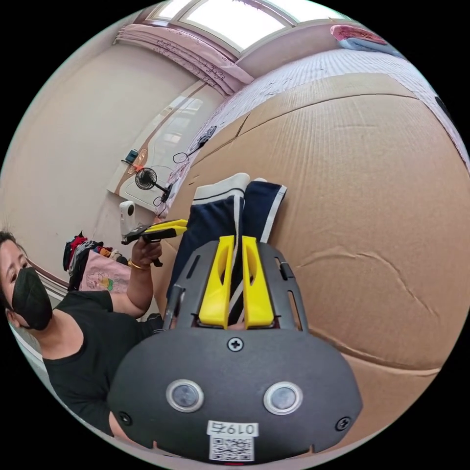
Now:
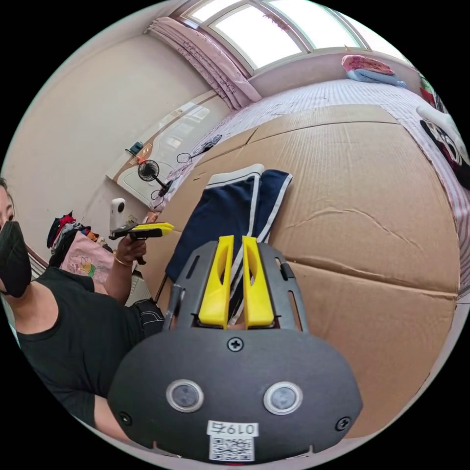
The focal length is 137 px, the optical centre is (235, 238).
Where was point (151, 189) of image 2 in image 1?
[153, 196]
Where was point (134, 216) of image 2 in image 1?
[142, 223]
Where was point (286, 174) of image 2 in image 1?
[277, 187]
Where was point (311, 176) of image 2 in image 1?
[313, 185]
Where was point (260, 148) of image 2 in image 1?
[250, 141]
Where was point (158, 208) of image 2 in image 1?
[162, 214]
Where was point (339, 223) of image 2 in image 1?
[348, 278]
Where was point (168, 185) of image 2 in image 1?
[168, 189]
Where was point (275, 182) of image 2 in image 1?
[262, 204]
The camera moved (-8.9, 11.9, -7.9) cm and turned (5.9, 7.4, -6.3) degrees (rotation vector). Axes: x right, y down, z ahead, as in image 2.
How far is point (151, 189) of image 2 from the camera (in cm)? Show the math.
Same point in image 1: (153, 196)
Lens distortion: too large to triangulate
Depth: about 163.2 cm
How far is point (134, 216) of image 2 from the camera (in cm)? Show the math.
Same point in image 1: (142, 223)
Lens distortion: too large to triangulate
Depth: about 173.8 cm
